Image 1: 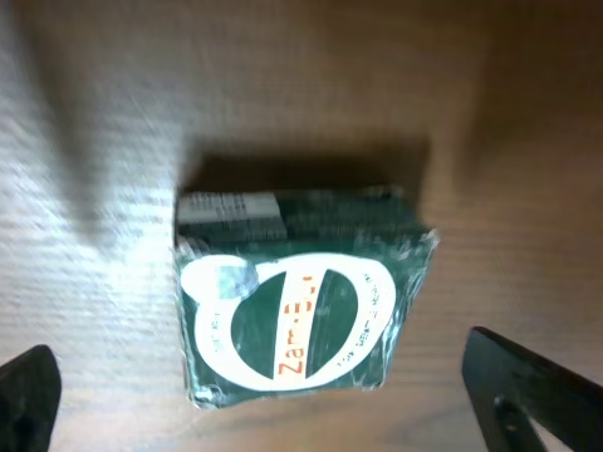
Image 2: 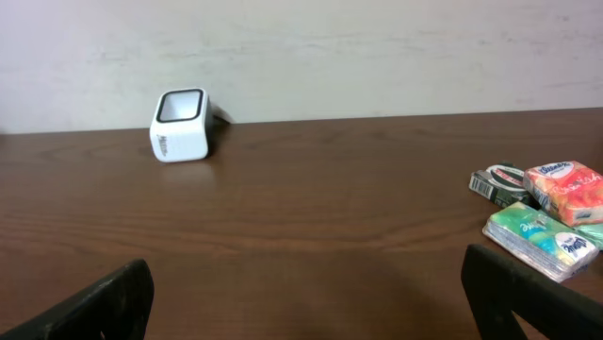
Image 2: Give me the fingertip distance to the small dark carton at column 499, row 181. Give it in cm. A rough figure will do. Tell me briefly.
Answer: approx 36 cm
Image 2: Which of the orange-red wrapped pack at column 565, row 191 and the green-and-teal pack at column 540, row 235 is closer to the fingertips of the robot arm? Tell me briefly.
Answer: The green-and-teal pack is the nearer one.
